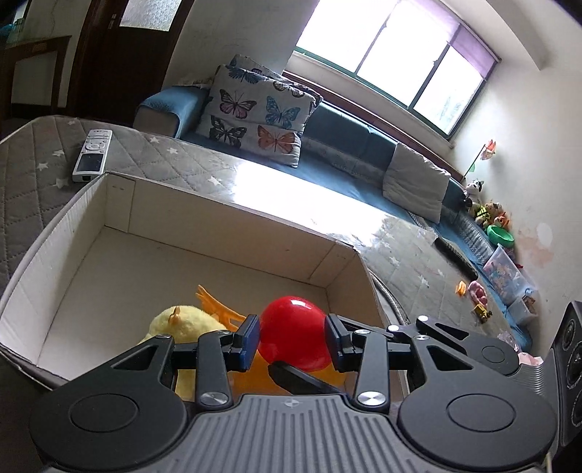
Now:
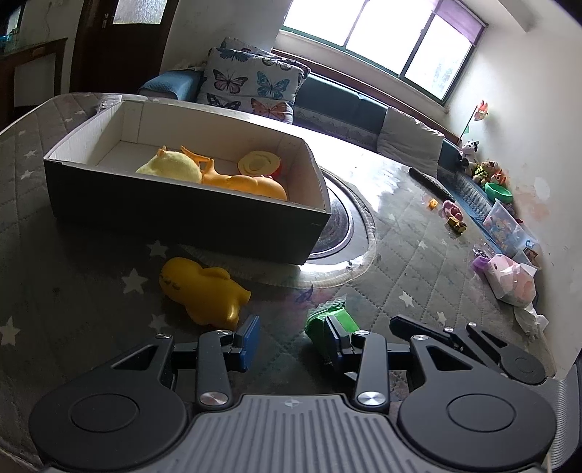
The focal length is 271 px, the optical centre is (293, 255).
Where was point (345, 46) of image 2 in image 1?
[356, 73]
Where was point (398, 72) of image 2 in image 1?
[408, 103]
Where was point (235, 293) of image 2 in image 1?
out of view
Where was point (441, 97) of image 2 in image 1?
[447, 132]
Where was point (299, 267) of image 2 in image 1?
hidden
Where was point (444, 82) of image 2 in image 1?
[452, 116]
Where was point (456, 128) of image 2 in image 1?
[461, 166]
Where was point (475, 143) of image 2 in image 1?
[480, 182]
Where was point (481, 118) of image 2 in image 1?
[488, 157]
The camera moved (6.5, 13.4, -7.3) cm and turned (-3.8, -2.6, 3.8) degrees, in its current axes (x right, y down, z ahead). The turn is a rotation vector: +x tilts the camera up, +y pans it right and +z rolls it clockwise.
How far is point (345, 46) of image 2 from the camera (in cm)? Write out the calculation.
Match in image 1: (356, 73)
Lens distortion: too large to triangulate
Depth: about 198.7 cm
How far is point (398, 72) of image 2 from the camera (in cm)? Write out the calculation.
Match in image 1: (408, 103)
Lens distortion: too large to triangulate
Depth: about 218.2 cm
